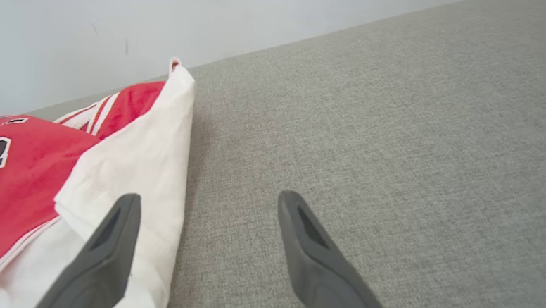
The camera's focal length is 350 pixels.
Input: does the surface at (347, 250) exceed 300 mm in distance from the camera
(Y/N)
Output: N
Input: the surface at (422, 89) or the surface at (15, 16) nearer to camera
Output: surface at (422, 89)
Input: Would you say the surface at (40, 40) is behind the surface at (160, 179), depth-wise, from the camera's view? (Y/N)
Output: Y
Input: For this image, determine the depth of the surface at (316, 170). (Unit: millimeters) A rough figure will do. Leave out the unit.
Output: 181
